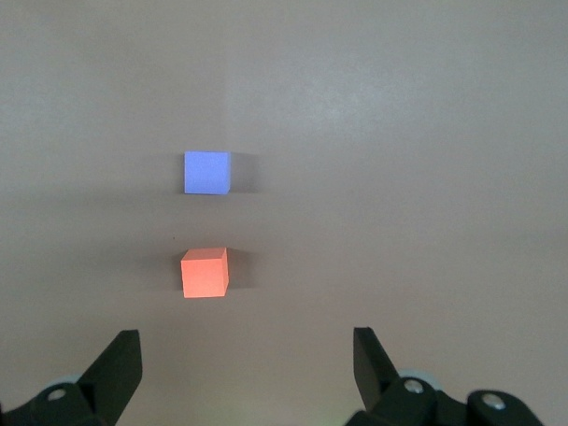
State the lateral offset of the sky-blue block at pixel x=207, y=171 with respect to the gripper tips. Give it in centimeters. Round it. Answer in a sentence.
Measured left/right from the fingertips, the sky-blue block at pixel x=207, y=171 sits 8 centimeters to the left.
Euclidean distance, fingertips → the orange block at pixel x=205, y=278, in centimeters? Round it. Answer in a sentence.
From the fingertips, the distance to the orange block at pixel x=205, y=278 comes to 39 centimeters.
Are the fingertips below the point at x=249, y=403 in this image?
No.
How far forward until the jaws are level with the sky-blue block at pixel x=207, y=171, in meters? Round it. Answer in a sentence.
Projected onto the approach axis, the distance from the fingertips to the sky-blue block at pixel x=207, y=171 comes to 0.36 meters.
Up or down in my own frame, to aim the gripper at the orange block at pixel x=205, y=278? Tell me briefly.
Move down.
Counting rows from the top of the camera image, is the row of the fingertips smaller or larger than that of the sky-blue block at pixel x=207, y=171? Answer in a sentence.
The row number is larger for the fingertips.
